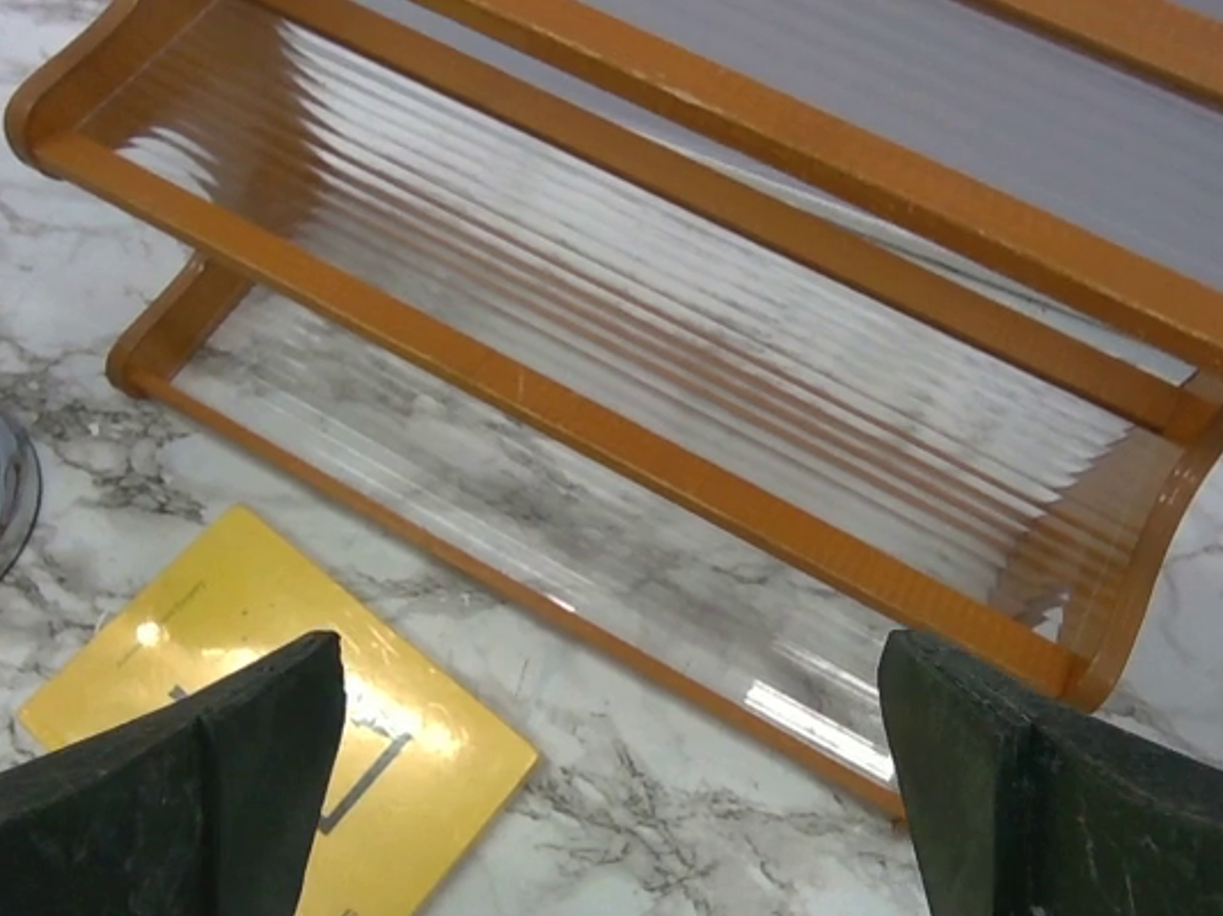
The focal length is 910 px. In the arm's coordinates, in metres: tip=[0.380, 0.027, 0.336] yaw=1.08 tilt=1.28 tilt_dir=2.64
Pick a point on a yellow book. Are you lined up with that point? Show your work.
Yellow book: at (429, 766)
Where the gripper would land if lowered straight down: (608, 826)
Gap right in the image ≈ -0.087 m
Gap up in the image ≈ 0.027 m
Image right, in the arm's axes = (cos(yaw), sin(yaw)) = (cos(1.08), sin(1.08)) = (0.471, 0.882)
Image up, in the arm's axes = (-sin(yaw), cos(yaw)) = (-0.882, 0.471)
Move = gap right × image right + gap up × image up = -0.087 × (0.471, 0.882) + 0.027 × (-0.882, 0.471) = (-0.065, -0.064) m
Goal = tip + move = (0.380, 0.027) + (-0.065, -0.064) = (0.315, -0.037) m
Distance to move = √((-0.065)² + (-0.064)²) = 0.091 m
Lined up (within 0.02 m)? 0.091 ≥ 0.02, so no
